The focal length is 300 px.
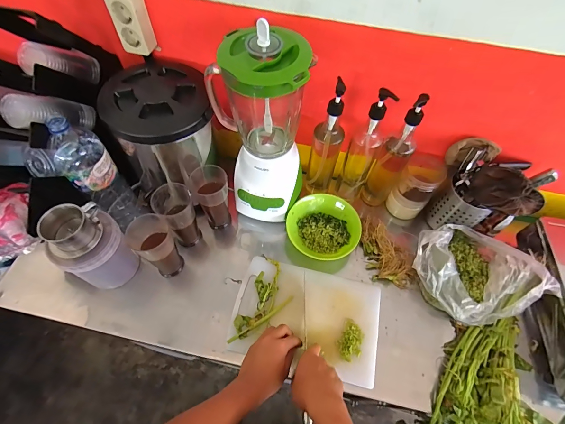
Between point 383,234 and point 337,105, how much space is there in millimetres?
320

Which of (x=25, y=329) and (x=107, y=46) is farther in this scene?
(x=25, y=329)

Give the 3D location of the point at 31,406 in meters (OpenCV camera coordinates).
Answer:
(-0.995, 0.770, 1.188)

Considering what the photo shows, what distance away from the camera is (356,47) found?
566 mm

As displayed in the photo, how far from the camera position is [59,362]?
49.76 inches

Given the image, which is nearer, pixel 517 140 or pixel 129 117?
pixel 129 117

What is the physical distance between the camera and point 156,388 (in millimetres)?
1243

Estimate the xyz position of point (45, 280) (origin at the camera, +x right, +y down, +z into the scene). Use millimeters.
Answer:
(-541, 155, 685)

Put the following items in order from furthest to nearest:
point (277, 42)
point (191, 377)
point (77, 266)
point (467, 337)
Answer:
point (191, 377)
point (467, 337)
point (77, 266)
point (277, 42)

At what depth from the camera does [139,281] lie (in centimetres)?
73.4

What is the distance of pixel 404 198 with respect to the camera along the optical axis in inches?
28.76

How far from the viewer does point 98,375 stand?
4.148 ft

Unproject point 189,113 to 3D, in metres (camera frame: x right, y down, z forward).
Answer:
(-0.173, -0.184, 0.560)

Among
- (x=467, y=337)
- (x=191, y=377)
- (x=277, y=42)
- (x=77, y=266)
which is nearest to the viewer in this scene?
(x=277, y=42)

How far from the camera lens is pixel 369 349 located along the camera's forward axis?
0.615m

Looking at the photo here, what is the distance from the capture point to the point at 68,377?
1.249 meters

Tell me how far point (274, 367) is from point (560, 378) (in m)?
0.540

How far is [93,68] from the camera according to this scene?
630 mm

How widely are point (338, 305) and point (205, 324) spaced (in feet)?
0.948

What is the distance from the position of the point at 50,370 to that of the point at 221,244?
108.2cm

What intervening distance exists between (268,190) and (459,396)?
0.542 metres

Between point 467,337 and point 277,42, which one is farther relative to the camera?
point 467,337

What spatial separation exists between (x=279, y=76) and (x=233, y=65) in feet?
0.234
